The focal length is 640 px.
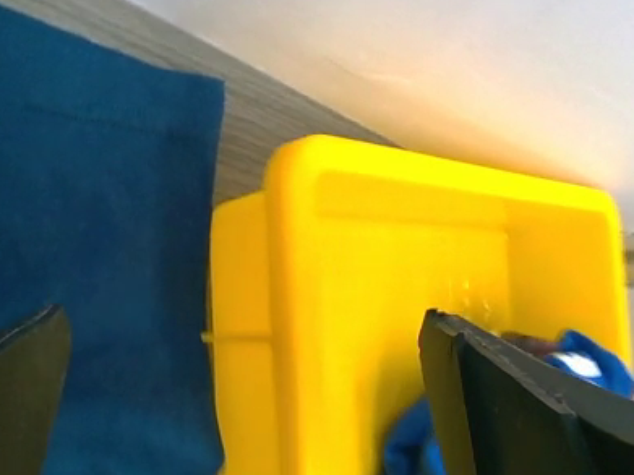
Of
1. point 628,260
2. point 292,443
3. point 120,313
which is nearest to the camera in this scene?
point 292,443

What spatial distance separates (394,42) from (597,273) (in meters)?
0.197

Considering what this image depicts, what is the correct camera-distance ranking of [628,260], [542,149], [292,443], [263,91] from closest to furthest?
1. [292,443]
2. [263,91]
3. [542,149]
4. [628,260]

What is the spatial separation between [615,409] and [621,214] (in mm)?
349

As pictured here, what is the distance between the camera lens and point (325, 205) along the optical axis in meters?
0.261

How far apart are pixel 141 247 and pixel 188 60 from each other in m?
0.078

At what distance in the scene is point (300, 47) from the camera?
0.255m

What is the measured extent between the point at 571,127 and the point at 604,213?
7.8 centimetres

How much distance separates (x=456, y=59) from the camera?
25.5cm

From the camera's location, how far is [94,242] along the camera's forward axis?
0.687 feet

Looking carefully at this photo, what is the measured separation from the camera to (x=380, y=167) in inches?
8.83

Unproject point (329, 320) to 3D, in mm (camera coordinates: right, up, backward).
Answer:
(5, -37, -285)

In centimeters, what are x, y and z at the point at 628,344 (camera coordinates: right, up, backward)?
(17.0, -5.9, -36.3)

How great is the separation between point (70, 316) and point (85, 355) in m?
0.014

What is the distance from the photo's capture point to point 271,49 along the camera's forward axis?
0.257 m

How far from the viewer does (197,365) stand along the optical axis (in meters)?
0.232

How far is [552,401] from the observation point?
9.4 centimetres

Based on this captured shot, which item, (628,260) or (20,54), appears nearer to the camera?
(20,54)

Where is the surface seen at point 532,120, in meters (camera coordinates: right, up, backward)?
(0.097, 0.053, -0.299)

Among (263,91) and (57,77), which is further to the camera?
(263,91)

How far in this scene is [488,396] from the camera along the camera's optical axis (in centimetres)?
11.5

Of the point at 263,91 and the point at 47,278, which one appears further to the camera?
the point at 263,91

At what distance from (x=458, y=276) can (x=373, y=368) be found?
8.4cm
